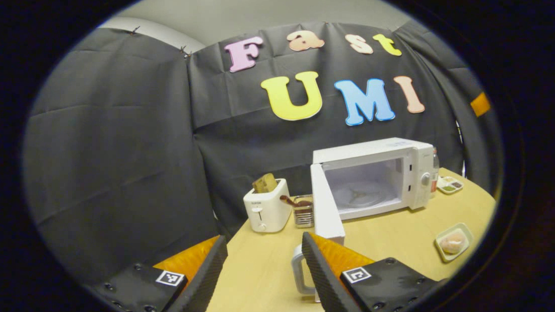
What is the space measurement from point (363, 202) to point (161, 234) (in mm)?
958

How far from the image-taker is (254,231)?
605 mm

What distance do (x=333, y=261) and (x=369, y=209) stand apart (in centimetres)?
56.2

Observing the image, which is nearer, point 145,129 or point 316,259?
point 316,259

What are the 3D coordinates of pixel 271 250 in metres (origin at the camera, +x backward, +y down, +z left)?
(-0.465, 0.366, 0.013)

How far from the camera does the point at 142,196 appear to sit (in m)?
0.532

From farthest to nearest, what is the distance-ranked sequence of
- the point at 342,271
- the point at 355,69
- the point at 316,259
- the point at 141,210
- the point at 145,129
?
1. the point at 355,69
2. the point at 145,129
3. the point at 141,210
4. the point at 316,259
5. the point at 342,271

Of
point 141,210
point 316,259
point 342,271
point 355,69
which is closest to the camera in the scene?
point 342,271

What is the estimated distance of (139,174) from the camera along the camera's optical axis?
1.787ft

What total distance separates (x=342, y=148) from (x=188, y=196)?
33.32 inches

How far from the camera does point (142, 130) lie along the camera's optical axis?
586mm

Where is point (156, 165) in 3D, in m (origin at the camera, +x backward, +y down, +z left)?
(-0.638, 0.044, 0.601)

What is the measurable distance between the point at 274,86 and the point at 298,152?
0.496 metres

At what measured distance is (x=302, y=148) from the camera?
3.055ft

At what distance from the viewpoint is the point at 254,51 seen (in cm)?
96.6

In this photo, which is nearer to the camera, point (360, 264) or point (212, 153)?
point (360, 264)

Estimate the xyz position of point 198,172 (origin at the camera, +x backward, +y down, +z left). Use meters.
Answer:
(-0.875, 0.111, 0.473)

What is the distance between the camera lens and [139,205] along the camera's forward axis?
0.505 meters

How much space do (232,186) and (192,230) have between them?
15.91 inches

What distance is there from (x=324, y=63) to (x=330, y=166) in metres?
0.873

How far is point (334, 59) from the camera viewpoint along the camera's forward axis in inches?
34.73

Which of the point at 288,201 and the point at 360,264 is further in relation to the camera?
the point at 288,201

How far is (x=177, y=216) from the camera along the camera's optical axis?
674 mm
